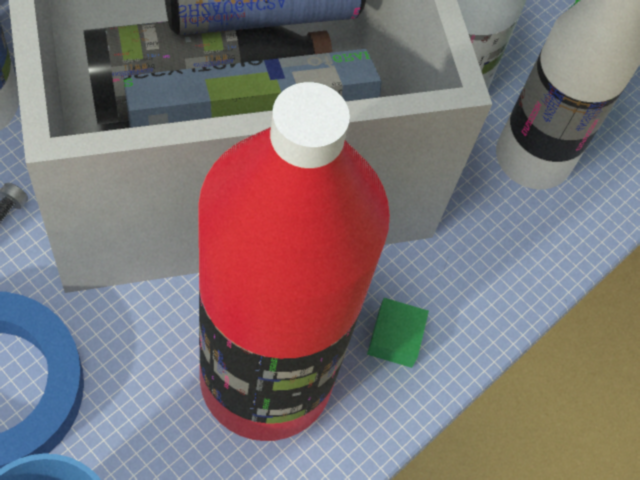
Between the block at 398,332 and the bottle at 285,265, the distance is 25.2 centimeters.
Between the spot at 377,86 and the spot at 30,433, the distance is 30.9 centimeters.
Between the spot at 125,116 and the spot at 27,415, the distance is 21.5 centimeters.
